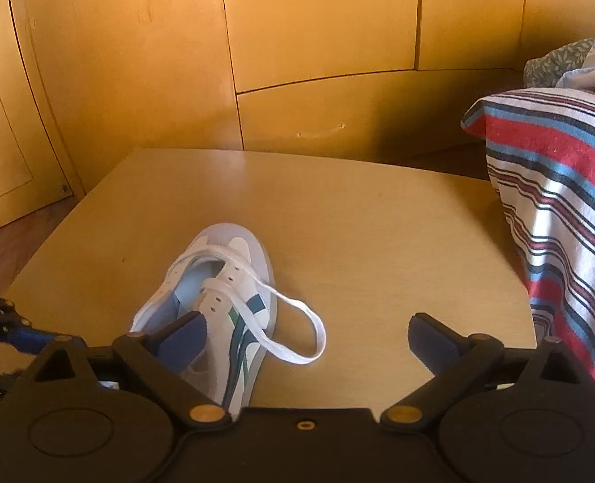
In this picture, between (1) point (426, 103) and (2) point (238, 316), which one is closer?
(2) point (238, 316)

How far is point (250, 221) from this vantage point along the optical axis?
0.44 meters

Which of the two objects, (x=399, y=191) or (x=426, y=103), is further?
(x=426, y=103)

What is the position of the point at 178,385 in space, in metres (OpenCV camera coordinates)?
(-0.029, 0.034, 0.070)

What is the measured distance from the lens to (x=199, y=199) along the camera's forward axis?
0.48m

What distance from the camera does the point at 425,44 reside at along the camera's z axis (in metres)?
0.67

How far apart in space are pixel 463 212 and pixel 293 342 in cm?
29.0

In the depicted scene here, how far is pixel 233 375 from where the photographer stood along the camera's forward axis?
0.761 feet

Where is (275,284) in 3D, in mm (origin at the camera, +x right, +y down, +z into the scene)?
(-23, 45, 342)

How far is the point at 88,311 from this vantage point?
0.35 metres

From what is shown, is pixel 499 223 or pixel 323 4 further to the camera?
pixel 323 4

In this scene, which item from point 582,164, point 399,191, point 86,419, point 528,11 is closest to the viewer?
point 86,419

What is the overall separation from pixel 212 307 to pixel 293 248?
0.17 metres

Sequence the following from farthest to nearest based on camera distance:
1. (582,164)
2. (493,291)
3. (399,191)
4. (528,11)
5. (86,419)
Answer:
(528,11) → (399,191) → (493,291) → (582,164) → (86,419)

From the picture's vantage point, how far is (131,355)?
0.08 meters

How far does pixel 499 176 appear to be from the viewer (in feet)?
1.12

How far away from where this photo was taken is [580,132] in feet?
0.70

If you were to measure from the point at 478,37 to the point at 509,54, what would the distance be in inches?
7.35

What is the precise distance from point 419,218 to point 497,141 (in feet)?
0.48

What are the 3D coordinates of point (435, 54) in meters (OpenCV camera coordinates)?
(0.345, -0.476, 0.692)

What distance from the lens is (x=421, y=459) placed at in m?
0.05

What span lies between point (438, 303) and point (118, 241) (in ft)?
1.41

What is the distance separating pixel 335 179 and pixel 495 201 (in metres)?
0.24
